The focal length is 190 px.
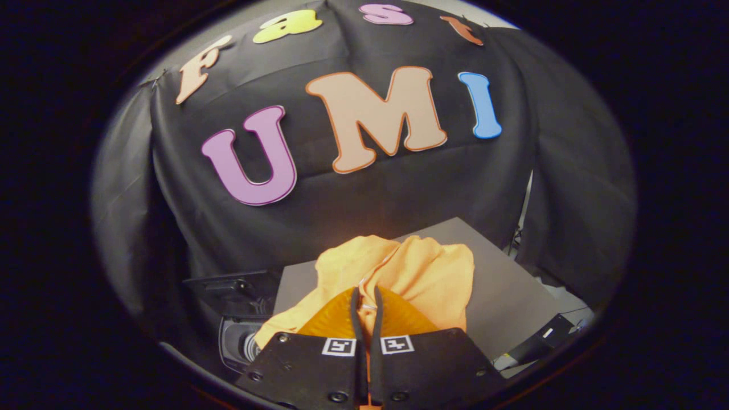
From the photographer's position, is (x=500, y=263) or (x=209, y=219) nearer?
(x=500, y=263)

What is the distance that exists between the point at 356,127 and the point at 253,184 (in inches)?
13.73

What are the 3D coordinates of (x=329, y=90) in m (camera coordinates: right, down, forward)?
(-0.096, -0.341, 0.356)

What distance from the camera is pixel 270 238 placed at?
559 mm

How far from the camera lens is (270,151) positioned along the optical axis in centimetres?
42.5

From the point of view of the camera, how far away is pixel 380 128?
1.413 ft

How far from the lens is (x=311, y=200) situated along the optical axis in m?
0.523

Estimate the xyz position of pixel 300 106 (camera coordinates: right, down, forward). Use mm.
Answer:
(-171, -302, 372)

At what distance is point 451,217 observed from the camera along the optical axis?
65.2 cm

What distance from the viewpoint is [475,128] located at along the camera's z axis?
0.480 m

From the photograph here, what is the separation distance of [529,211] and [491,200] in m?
0.399

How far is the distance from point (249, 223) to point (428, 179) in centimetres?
60.1

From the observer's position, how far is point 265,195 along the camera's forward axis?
49.6cm

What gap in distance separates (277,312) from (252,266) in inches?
18.16

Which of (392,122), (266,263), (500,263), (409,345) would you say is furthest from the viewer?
(266,263)

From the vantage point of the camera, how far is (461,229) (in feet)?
1.014

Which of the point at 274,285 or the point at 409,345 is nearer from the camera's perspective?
the point at 409,345

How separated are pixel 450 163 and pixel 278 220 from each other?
1.903ft

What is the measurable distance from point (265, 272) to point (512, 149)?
94.6cm

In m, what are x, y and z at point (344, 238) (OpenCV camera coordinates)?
(-0.081, 0.100, 0.604)

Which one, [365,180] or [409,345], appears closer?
[409,345]

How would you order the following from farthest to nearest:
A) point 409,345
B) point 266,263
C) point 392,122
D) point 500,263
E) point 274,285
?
point 266,263, point 392,122, point 274,285, point 500,263, point 409,345

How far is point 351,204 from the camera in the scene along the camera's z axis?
0.547m
